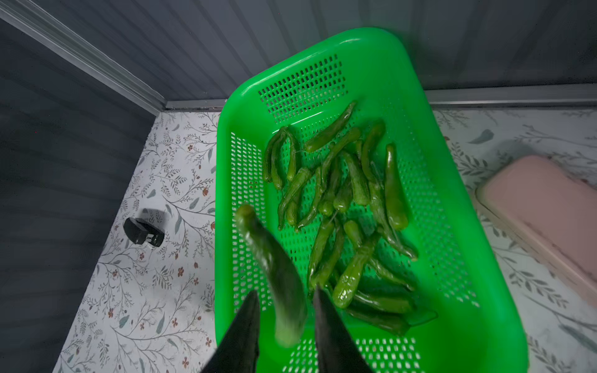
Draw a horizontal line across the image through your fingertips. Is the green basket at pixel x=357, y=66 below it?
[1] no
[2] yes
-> [1] no
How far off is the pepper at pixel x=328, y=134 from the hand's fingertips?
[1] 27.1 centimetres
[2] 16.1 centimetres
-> [1] 27.1 centimetres
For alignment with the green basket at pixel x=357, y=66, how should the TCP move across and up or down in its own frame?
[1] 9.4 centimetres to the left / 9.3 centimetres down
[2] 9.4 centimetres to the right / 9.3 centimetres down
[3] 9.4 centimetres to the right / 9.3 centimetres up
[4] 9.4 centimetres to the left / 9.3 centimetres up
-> [3] 9.4 centimetres to the right / 9.3 centimetres up
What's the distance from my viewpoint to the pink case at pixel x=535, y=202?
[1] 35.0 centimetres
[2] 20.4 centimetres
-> [2] 20.4 centimetres
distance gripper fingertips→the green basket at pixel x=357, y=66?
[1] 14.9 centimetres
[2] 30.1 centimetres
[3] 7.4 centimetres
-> [2] 30.1 centimetres
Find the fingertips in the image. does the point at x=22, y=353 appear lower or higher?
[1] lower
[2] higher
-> [1] lower
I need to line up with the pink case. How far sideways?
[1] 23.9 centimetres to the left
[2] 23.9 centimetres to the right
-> [2] 23.9 centimetres to the right
